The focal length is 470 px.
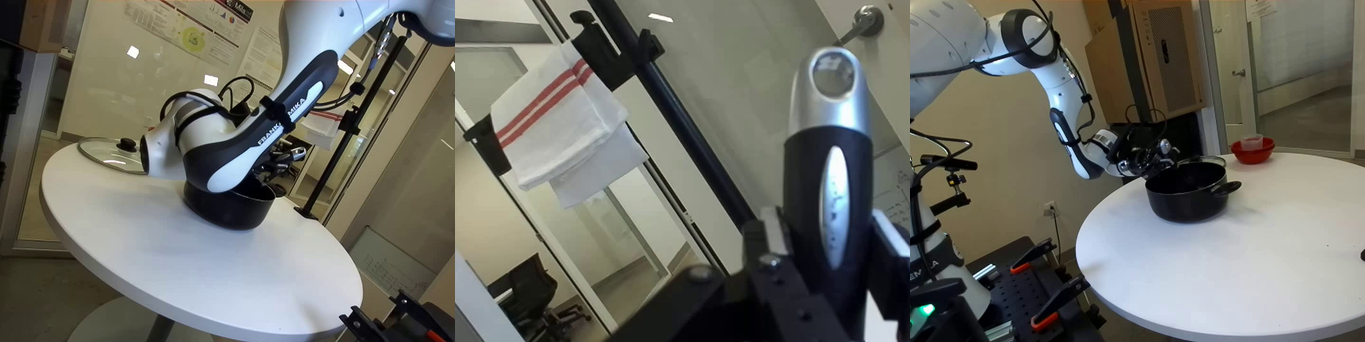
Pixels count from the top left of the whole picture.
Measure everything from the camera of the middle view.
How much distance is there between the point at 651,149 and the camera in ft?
5.84

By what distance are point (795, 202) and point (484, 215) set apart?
14.214ft

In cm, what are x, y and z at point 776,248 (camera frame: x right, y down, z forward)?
(2.7, 2.3, 13.3)

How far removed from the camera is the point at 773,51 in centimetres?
162.5

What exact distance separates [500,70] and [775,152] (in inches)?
98.16

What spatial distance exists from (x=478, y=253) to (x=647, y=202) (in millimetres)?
1510

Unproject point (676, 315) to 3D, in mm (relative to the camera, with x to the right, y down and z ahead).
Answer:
(-1, 32, 103)

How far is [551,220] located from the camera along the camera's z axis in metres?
4.23

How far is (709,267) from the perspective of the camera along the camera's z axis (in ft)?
0.39

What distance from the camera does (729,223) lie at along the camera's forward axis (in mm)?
1747

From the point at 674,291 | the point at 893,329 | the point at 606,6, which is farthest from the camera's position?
the point at 606,6

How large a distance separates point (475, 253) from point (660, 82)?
4199 mm

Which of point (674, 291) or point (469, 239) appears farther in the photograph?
point (469, 239)

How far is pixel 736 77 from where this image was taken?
5.617 feet

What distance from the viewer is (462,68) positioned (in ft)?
10.49

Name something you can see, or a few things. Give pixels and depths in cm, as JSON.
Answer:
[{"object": "striped towel", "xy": [561, 122], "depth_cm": 59.8}, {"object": "spoon", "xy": [827, 166], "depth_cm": 13.9}]

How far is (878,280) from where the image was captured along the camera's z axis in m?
0.14

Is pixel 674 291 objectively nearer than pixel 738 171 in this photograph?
Yes
